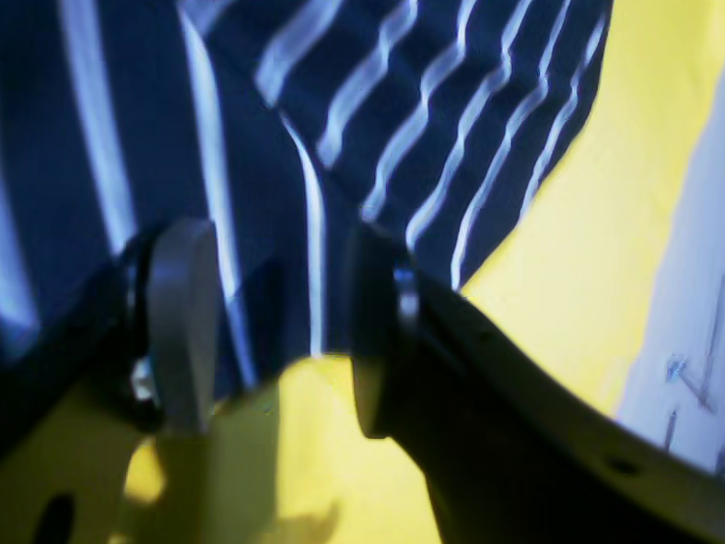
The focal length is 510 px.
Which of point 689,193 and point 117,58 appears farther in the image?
point 689,193

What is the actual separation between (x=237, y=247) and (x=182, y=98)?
0.042 meters

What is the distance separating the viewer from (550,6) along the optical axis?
0.818 ft

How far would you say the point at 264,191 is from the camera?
14.2 centimetres

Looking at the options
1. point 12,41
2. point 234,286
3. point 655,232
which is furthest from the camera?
point 655,232

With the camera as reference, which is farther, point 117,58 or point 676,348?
point 676,348

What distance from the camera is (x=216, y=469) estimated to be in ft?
0.463

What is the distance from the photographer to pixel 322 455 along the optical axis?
0.171 meters

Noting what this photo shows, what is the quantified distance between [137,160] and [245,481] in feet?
0.323

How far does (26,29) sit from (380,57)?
11.2cm

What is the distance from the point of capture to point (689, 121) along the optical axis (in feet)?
1.330

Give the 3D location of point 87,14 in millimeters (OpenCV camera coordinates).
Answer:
(-62, -58, 105)

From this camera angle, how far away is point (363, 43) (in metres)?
0.169

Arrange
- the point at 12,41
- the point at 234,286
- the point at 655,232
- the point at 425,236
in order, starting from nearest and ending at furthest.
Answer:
the point at 12,41 < the point at 234,286 < the point at 425,236 < the point at 655,232

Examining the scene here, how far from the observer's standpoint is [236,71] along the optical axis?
135 millimetres

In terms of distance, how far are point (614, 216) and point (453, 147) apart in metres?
0.161

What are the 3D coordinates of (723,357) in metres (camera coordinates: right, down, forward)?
(0.318, 0.077, 0.513)

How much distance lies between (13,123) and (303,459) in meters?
0.128

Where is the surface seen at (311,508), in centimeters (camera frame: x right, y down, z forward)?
(-1.8, 7.9, 16.9)

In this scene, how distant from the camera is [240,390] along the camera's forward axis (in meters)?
0.145

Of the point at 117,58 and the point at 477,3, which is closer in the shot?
the point at 117,58

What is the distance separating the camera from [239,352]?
5.62 inches

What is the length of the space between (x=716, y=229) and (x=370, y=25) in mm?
419
